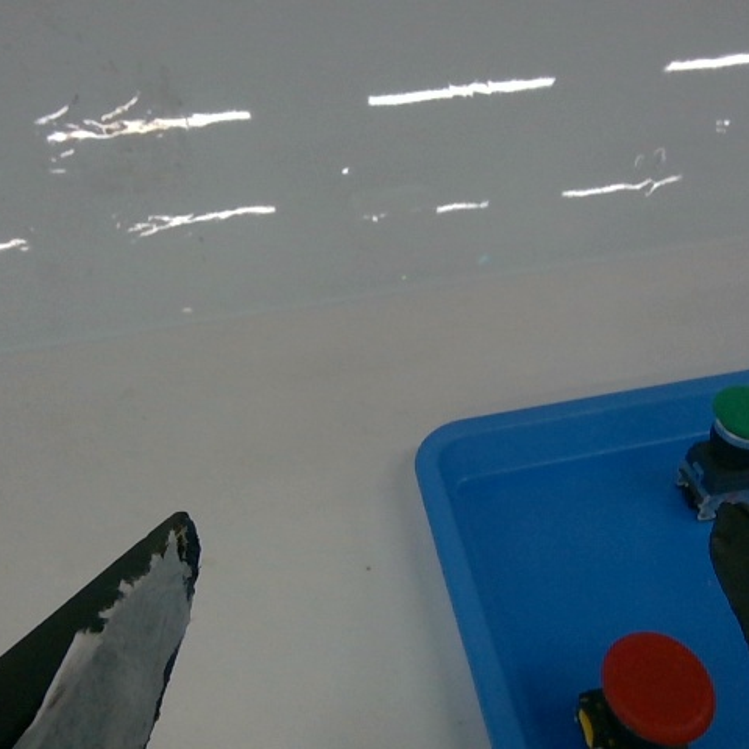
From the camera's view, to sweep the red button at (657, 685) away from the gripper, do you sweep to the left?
no

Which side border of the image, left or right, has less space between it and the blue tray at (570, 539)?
right

